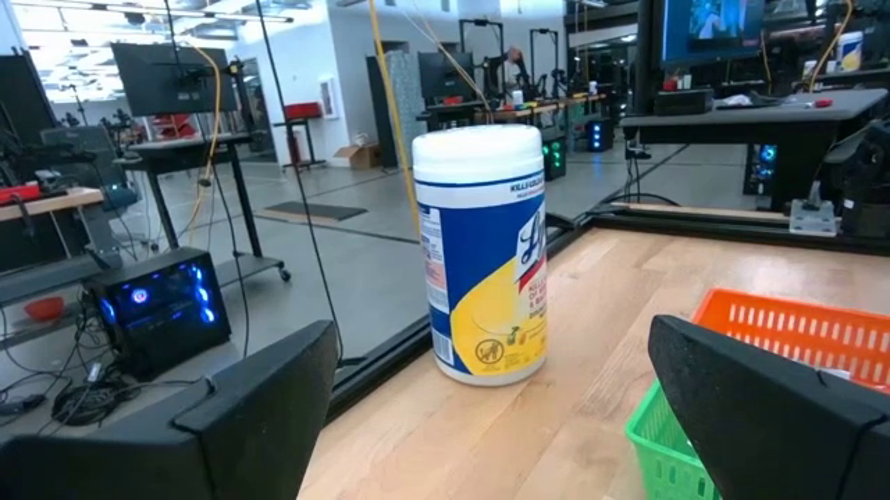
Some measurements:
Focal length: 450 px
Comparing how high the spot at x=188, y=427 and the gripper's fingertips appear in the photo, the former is lower.
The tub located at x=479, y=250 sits 9 inches from the gripper's fingertips.
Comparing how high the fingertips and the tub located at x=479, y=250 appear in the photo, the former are lower.
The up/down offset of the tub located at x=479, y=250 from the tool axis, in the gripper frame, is 2 inches down.
